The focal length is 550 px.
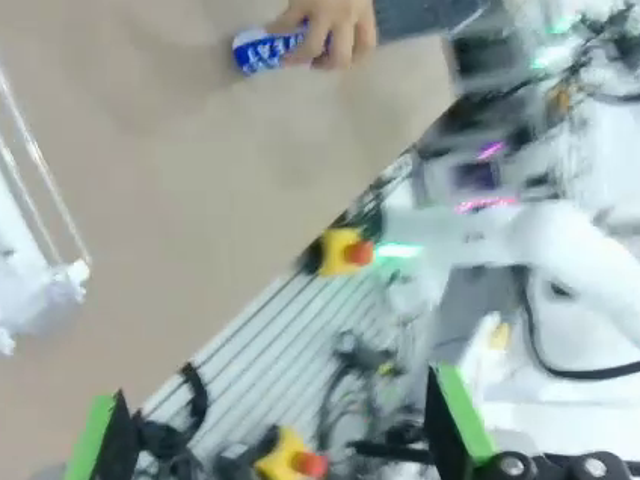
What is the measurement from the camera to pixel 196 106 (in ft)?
1.773

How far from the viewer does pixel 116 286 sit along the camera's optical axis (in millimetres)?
464

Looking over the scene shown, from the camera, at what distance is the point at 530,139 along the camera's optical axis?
2.652 metres

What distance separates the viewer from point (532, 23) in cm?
232.5

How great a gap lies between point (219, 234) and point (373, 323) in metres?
0.580

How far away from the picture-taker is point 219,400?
29.62 inches

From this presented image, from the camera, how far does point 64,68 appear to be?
417mm

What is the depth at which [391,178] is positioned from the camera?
1.099 metres

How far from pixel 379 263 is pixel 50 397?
0.743 meters

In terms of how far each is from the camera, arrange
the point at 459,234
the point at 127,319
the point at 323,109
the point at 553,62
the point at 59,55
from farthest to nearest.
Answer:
the point at 553,62 → the point at 459,234 → the point at 323,109 → the point at 127,319 → the point at 59,55

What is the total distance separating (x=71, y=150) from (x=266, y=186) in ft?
0.821

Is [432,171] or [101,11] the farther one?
[432,171]

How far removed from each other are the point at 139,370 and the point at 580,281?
715mm

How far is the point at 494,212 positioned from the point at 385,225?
0.719 feet

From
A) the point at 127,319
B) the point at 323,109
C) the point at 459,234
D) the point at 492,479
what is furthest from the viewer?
the point at 459,234

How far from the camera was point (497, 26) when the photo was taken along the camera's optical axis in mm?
2301

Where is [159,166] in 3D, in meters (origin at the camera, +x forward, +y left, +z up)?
(0.503, 0.152, 0.070)

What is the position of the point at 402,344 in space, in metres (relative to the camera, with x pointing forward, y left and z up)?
(1.177, -0.182, -0.228)

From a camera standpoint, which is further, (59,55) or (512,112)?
(512,112)

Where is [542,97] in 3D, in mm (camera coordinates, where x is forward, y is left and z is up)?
(2481, -1101, 681)

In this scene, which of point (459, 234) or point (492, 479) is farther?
point (459, 234)

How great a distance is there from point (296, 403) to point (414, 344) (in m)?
0.424

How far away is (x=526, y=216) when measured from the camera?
35.91 inches
